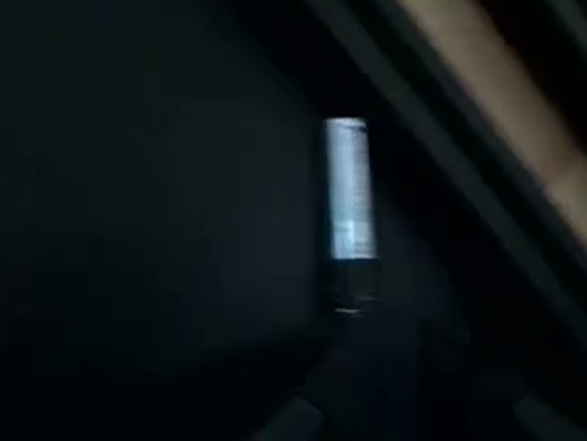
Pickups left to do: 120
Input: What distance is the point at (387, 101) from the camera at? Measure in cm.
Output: Approx. 13.0 cm.
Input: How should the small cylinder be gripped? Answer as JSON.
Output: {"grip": "across its narrow width, near the middle", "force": "gentle but firm", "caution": "it may roll, so close the jaws slowly"}
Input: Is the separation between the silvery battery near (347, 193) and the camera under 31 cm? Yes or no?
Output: Yes.
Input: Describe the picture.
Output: A dim, blurry view shows a small, pale silvery cylinder with a dark end lying on a black surface, with a tan strip in the top right corner.
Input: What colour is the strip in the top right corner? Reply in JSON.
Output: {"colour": "tan"}
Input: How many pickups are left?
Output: 120 pickups
